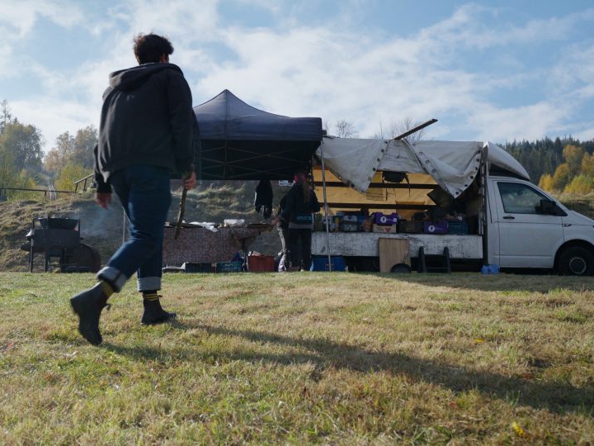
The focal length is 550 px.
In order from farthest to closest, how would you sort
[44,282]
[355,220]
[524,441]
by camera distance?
[355,220] > [44,282] > [524,441]

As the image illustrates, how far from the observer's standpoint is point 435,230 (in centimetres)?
1028

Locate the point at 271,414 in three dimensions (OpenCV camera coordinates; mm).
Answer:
(-91, 689, 1965)

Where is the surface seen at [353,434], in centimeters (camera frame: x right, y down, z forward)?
(19, 69, 181)

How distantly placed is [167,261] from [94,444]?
9.86m

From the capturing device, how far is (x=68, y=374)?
96.8 inches

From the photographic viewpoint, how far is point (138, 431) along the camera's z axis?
180 centimetres

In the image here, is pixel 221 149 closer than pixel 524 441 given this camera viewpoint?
No

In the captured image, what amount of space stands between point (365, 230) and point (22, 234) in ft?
57.0

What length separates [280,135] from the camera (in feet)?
30.5

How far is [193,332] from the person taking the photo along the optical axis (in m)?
3.31

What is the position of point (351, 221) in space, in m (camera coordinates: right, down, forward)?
(1.02, -0.02, 10.20)

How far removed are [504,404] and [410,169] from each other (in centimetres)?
856

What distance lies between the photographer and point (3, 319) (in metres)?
3.85

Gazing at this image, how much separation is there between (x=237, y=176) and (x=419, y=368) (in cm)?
954

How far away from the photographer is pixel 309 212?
10013mm

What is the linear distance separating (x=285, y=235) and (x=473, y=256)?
3.48 m

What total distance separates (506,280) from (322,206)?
5335 mm

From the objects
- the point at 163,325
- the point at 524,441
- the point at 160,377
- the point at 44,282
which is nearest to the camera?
the point at 524,441

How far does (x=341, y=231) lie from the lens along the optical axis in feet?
33.4

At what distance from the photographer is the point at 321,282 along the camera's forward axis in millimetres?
6678

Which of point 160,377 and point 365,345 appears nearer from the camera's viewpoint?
point 160,377

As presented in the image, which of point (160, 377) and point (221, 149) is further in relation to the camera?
point (221, 149)
